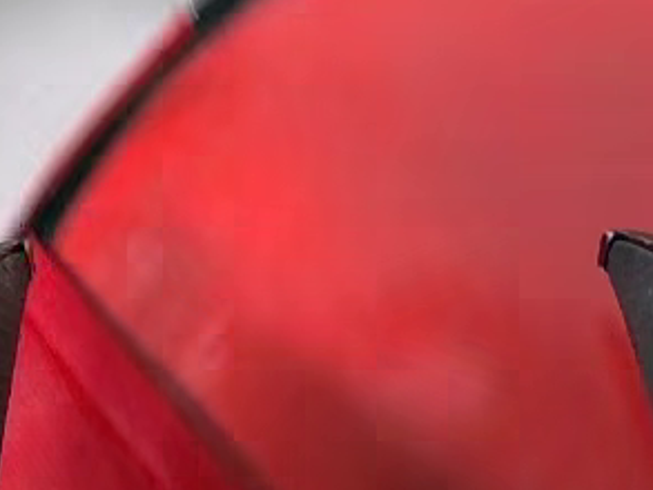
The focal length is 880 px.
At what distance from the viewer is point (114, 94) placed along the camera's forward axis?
0.181m

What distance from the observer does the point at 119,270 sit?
139 millimetres

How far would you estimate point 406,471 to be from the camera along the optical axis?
4.54 inches

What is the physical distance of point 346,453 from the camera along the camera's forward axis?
4.72 inches

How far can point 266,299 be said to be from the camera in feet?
0.442

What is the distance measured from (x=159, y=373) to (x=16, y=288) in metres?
0.042

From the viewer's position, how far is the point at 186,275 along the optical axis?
14.1cm

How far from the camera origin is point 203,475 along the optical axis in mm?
125

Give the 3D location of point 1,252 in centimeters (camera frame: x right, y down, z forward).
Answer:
(-3.6, 0.1, 9.4)

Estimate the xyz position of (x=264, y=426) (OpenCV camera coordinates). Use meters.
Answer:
(-0.009, 0.026, 0.128)

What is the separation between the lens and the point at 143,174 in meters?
0.153

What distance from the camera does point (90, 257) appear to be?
0.144m

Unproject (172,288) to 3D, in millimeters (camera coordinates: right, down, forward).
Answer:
(-25, 7, 140)
